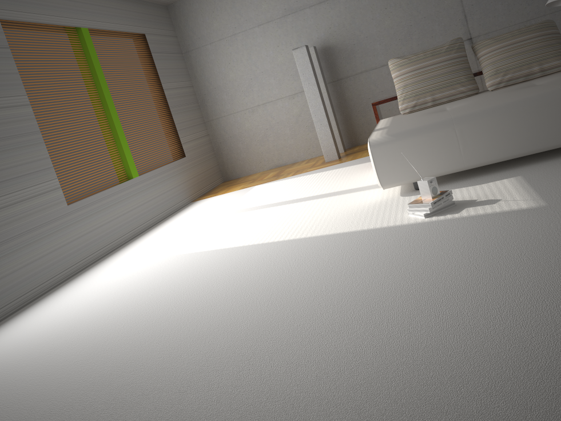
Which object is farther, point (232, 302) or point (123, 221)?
point (123, 221)

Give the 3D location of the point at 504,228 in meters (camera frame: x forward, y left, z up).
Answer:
(2.79, -1.23, -0.10)

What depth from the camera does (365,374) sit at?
1.87 metres

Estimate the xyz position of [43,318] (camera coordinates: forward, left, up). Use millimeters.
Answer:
(3872, 1784, -813)

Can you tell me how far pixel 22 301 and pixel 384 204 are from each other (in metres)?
3.18

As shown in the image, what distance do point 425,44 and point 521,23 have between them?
133cm

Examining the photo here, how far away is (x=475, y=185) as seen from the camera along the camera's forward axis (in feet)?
12.4

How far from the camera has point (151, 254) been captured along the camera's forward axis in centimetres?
492

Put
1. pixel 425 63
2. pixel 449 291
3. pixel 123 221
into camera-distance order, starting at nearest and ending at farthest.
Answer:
pixel 449 291 → pixel 425 63 → pixel 123 221

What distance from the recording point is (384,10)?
292 inches

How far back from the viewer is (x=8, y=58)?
188 inches

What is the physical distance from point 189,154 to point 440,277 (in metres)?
5.97

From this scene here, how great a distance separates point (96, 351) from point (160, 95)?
5.67m

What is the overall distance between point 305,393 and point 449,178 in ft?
9.34

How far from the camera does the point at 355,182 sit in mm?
5254

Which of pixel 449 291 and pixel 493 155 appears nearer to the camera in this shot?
pixel 449 291

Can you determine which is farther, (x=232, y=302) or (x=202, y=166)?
(x=202, y=166)

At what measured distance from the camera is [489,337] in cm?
185

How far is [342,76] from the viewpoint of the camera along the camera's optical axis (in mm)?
7851

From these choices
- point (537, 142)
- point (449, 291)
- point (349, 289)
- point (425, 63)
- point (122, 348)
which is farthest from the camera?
point (425, 63)

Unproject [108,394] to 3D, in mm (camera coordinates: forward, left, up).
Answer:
(2333, 772, -823)

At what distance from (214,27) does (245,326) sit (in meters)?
6.68

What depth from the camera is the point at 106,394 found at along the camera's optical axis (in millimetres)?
2344
